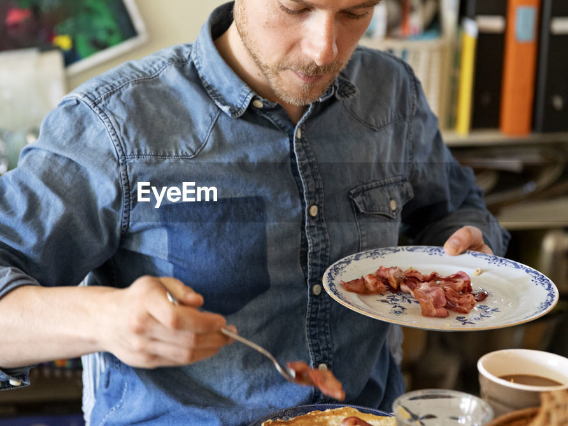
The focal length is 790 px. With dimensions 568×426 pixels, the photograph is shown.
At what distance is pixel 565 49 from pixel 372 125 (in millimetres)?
1202

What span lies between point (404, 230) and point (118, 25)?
119 centimetres

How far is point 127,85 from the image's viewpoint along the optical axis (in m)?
1.05

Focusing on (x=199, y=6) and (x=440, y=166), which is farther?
(x=199, y=6)

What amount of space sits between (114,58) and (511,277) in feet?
4.96

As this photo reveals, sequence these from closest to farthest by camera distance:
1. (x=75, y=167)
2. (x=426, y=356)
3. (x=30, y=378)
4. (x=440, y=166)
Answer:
(x=75, y=167) < (x=440, y=166) < (x=30, y=378) < (x=426, y=356)

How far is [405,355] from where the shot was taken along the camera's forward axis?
2.26m

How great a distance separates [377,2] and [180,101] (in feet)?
0.96

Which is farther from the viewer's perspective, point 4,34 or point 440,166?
point 4,34

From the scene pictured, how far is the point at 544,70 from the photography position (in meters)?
2.18

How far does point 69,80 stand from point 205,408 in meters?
1.42

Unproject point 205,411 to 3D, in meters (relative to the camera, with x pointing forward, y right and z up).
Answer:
(1.01, -0.10, -0.25)

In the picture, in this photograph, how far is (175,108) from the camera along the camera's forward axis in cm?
106

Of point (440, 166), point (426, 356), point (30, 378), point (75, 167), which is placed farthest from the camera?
point (426, 356)

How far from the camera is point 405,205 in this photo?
1.28 m

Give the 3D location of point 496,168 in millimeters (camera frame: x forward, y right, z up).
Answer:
(2301, 611, 129)

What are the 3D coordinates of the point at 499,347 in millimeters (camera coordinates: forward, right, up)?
(2275, 609, -380)

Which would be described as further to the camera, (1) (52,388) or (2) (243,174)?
(1) (52,388)

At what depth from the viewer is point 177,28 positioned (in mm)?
2246

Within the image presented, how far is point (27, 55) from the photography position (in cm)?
210

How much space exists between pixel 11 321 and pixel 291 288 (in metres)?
0.39

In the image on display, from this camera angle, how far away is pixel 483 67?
220 centimetres

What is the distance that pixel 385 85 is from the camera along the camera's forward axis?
4.07 ft
